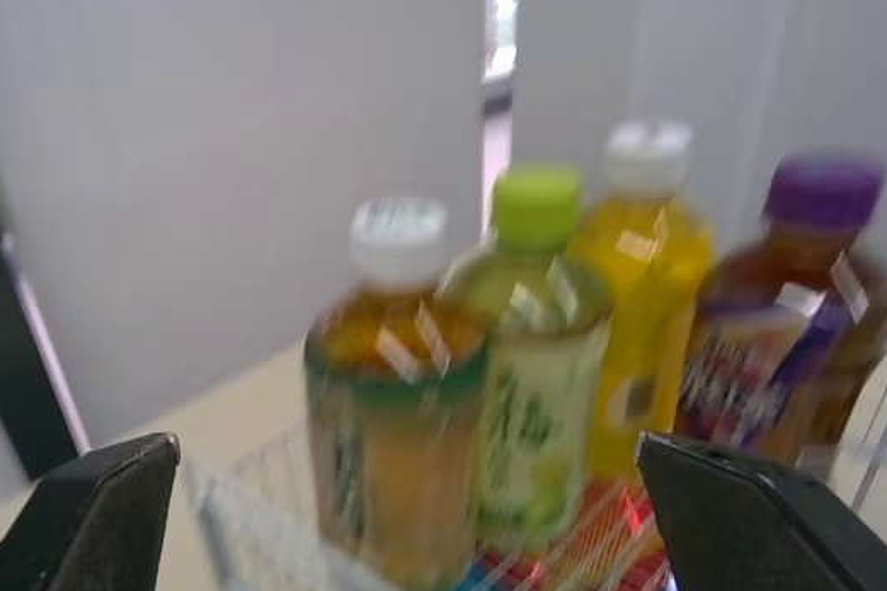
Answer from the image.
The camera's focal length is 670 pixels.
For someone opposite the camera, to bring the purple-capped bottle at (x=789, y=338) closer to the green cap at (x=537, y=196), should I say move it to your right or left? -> Right
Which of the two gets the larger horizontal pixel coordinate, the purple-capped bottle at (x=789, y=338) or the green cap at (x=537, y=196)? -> The purple-capped bottle
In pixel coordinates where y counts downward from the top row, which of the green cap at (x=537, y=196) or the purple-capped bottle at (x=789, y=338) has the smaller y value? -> The green cap
